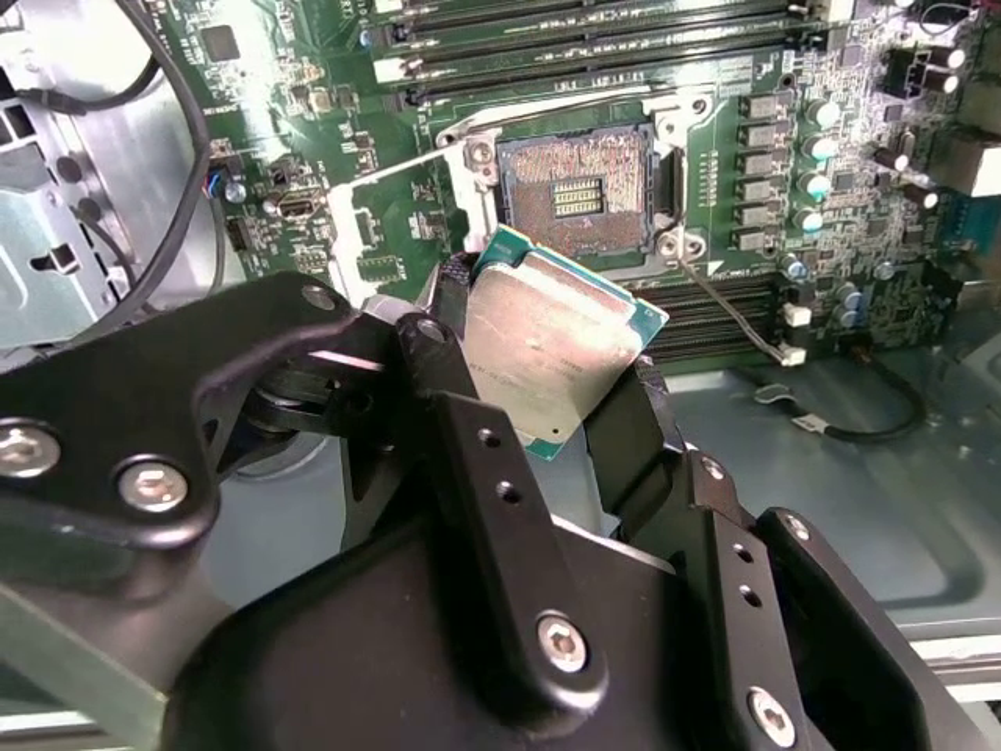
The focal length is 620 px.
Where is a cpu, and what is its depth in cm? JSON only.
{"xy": [556, 354], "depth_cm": 14.9}
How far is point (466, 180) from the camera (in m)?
0.235
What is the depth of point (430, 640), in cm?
6.5
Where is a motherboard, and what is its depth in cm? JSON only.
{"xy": [315, 96], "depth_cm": 22.5}
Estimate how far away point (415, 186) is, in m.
0.244
